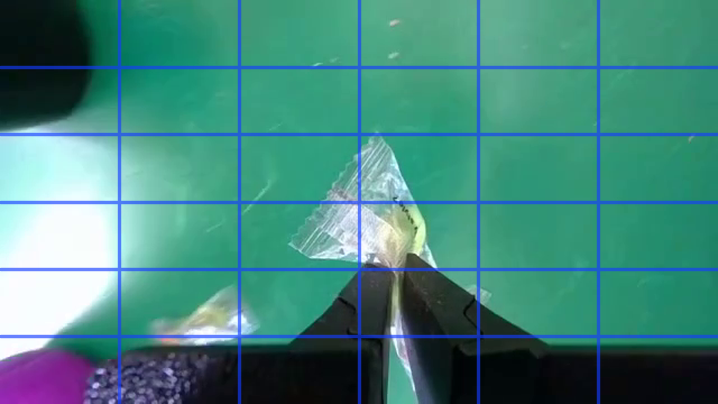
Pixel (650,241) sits 8in from the camera.
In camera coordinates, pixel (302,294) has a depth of 10in.
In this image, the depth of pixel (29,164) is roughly 10in.
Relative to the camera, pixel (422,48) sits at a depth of 8in.
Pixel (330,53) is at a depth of 8in.
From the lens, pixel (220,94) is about 9in away.
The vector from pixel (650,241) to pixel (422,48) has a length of 7in.
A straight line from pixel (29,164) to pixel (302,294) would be 9in long.
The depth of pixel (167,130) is 9in.
